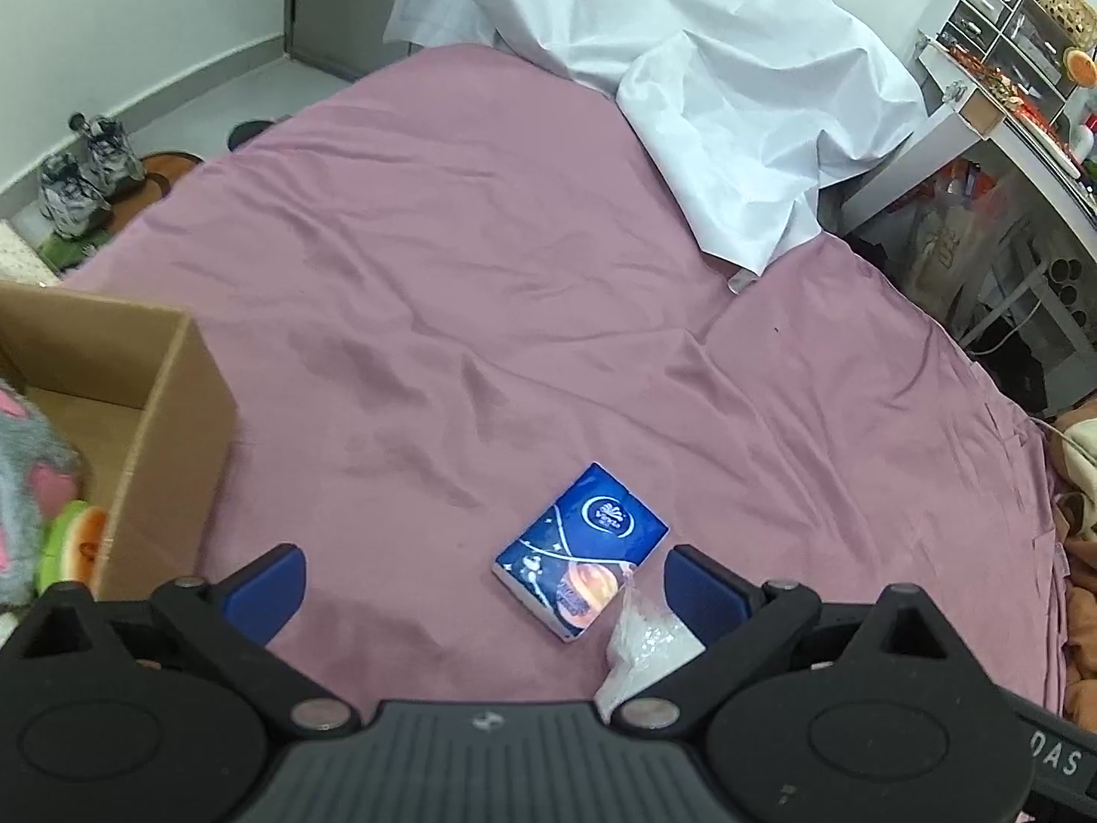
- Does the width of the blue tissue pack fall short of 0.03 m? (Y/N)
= N
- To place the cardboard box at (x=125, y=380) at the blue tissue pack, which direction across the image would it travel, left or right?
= right
